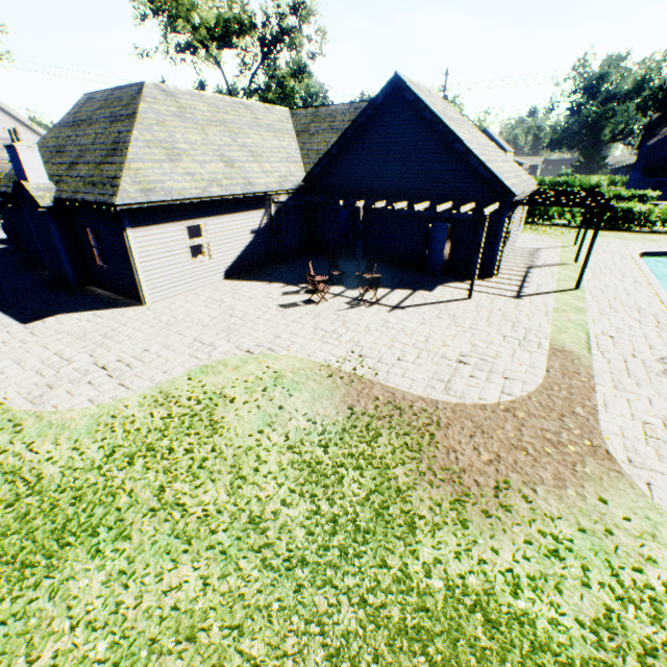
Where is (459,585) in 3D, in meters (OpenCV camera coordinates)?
(1.50, 3.01, 3.99)

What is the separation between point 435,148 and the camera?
14109mm

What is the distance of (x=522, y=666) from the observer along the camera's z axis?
3.34m

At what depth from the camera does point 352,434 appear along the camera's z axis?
6.29m

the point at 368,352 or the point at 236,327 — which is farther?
the point at 236,327

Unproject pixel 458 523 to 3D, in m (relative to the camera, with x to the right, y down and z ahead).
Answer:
(1.76, 2.69, 4.72)

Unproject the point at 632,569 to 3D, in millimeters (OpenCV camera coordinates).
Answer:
(3732, 2950, 4168)

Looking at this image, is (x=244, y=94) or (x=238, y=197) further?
(x=244, y=94)

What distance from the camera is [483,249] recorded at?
14.6 meters

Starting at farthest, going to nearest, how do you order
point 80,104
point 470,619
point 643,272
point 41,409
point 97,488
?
1. point 80,104
2. point 643,272
3. point 41,409
4. point 97,488
5. point 470,619

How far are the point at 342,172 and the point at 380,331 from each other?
10.4 m

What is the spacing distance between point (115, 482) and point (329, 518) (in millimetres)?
3514

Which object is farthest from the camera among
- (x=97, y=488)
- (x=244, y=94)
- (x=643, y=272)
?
(x=244, y=94)

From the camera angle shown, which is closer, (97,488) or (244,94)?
(97,488)

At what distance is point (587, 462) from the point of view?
18.7ft

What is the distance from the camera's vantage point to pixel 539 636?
353cm

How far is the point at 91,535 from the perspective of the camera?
455 centimetres

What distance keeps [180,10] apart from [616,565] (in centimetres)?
4415

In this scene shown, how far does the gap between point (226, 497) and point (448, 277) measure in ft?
42.8

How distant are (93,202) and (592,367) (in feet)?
50.7

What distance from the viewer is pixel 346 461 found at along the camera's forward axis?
5.72 m

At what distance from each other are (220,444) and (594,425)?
7.15m

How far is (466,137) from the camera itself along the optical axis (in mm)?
14305
